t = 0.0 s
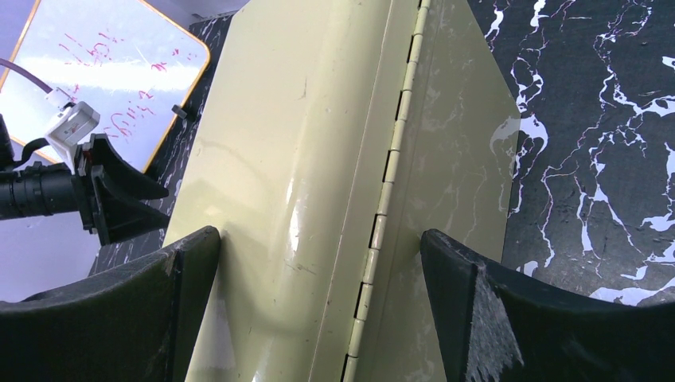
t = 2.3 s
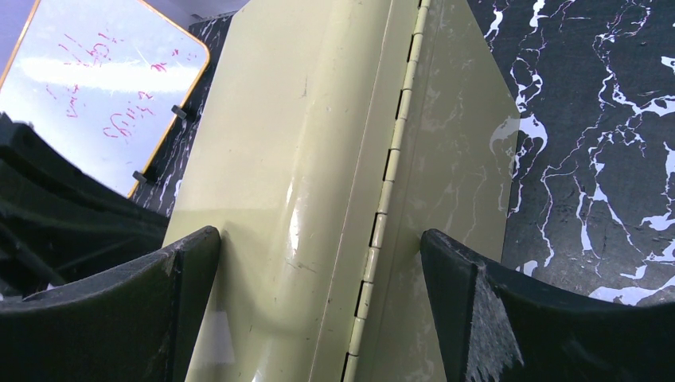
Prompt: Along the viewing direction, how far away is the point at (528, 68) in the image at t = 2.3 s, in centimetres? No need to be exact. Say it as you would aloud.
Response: Twenty-eight centimetres

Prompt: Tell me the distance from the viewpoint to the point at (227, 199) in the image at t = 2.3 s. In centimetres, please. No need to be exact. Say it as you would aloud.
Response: Fifteen centimetres

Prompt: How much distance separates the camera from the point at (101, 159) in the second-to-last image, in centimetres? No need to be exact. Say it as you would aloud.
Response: Forty-five centimetres

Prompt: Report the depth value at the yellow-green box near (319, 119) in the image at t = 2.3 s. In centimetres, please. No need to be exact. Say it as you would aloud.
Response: Twelve centimetres

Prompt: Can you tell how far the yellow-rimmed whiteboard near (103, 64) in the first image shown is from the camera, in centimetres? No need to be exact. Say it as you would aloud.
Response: Sixty centimetres

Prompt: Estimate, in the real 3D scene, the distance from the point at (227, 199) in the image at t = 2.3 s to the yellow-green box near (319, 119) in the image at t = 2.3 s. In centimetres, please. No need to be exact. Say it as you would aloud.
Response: Six centimetres

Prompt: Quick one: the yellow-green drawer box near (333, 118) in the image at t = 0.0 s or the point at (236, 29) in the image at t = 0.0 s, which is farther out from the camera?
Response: The point at (236, 29) in the image at t = 0.0 s

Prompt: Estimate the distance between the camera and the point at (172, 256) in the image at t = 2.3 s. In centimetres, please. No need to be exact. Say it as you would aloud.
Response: Ten centimetres

